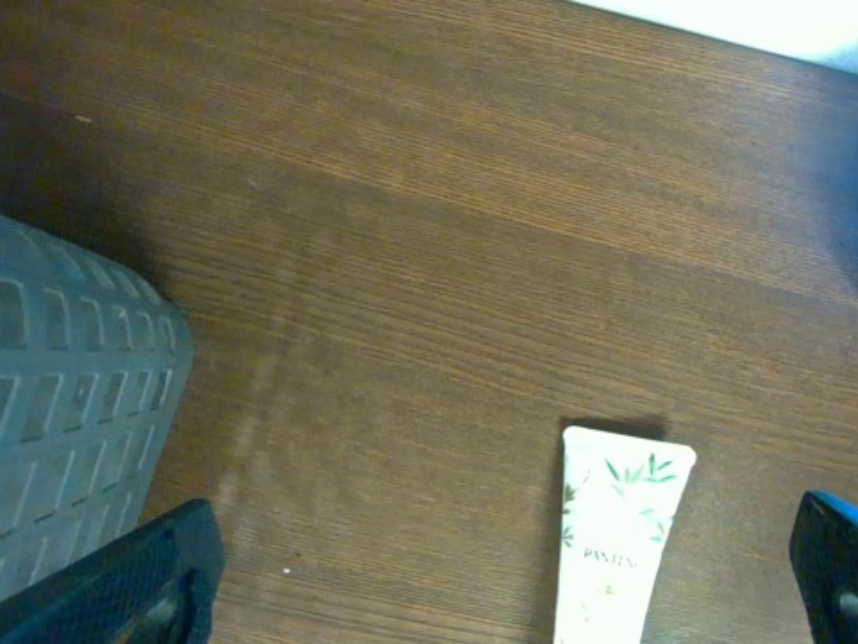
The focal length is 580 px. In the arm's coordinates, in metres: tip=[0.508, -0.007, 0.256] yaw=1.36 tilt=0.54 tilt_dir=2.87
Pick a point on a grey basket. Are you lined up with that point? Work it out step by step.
Grey basket: pixel (63, 337)
Where the gripper would land: (496, 414)
Gap right in the picture ≈ -0.163 m
Gap up in the picture ≈ 0.038 m
Picture right, in the arm's axes = (cos(yaw), sin(yaw)) = (cos(1.36), sin(1.36)) = (0.209, 0.978)
Picture up, in the arm's axes = (-sin(yaw), cos(yaw)) = (-0.978, 0.209)
Move = gap right * picture right + gap up * picture up = -0.163 * (0.209, 0.978) + 0.038 * (-0.978, 0.209) = (-0.071, -0.151) m
Target = tip + move = (0.508, -0.007) + (-0.071, -0.151) = (0.437, -0.158) m
Distance to move = sqrt((-0.071)^2 + (-0.151)^2) = 0.167 m
Lined up (within 0.02 m)? 0.167 >= 0.02, so no
